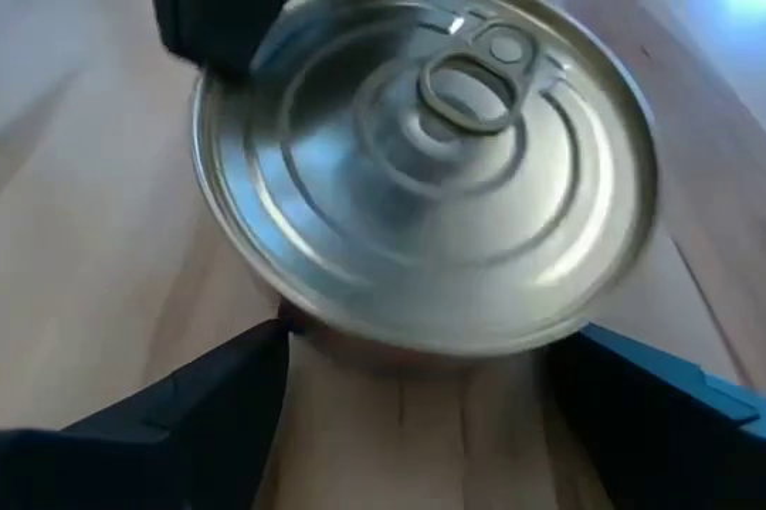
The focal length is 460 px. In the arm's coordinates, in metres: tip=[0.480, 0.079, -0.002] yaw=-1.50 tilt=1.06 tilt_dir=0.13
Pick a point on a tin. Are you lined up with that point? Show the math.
Tin: at (431, 169)
Spot straight below the gripper: (427, 335)
Gap right in the image ≈ 0.004 m
Gap up in the image ≈ 0.009 m
Image right, in the arm's axes = (cos(yaw), sin(yaw)) = (cos(-1.50), sin(-1.50)) = (0.071, -0.997)
Image up, in the arm's axes = (-sin(yaw), cos(yaw)) = (0.997, 0.071)
Move = gap right × image right + gap up × image up = 0.004 × (0.071, -0.997) + 0.009 × (0.997, 0.071) = (0.009, -0.003) m
New position = tip + move = (0.480, 0.079) + (0.009, -0.003) = (0.489, 0.076) m
Length of the move = √(0.009² + (-0.003)²) = 0.009 m
Lined up (within 0.02 m)? 0.009 < 0.02, so yes
